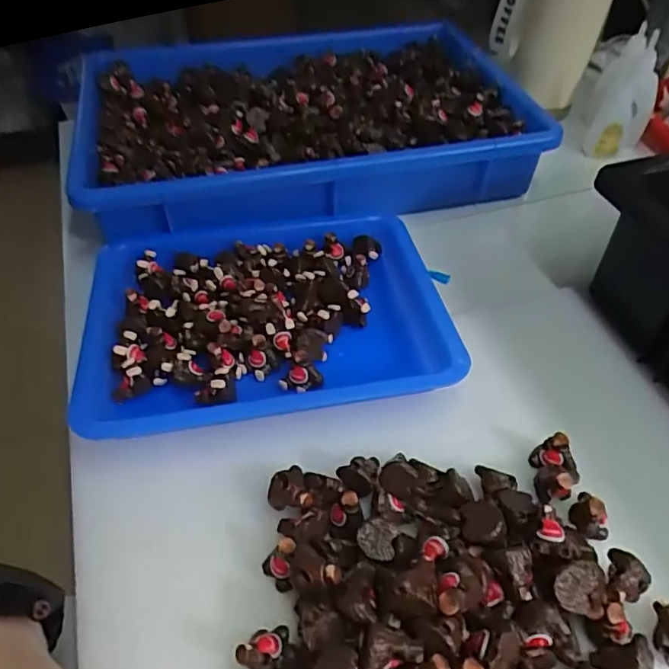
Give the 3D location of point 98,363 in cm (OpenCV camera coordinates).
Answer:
(-13.8, 1.7, 32.3)

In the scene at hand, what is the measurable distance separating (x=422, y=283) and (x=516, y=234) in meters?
0.153

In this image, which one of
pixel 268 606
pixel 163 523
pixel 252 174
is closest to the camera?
pixel 268 606

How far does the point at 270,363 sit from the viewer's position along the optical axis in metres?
0.331

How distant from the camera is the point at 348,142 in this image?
1.391ft

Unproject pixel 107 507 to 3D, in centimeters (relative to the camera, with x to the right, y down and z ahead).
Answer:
(-11.5, 8.8, 27.9)

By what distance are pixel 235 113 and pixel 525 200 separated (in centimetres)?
25.2

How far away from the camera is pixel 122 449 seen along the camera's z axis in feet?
0.972

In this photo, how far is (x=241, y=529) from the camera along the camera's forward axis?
27.4 centimetres

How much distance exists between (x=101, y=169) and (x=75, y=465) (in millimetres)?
223

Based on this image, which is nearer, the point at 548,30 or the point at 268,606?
the point at 268,606

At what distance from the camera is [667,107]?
0.547 metres

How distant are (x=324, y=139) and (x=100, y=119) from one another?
0.578ft

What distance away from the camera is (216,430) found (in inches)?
12.21

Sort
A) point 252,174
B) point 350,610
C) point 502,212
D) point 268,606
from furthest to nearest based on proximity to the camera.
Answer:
point 502,212 > point 252,174 > point 268,606 > point 350,610

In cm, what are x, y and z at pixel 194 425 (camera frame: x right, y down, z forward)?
(-7.4, 4.8, 29.3)

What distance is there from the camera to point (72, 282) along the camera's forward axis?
0.392 m

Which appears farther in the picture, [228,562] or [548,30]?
[548,30]

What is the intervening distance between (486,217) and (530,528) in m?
0.294

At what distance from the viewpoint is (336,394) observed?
297 millimetres

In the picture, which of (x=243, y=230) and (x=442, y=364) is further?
(x=243, y=230)

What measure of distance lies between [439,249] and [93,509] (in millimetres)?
341

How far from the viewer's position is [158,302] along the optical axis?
346 mm
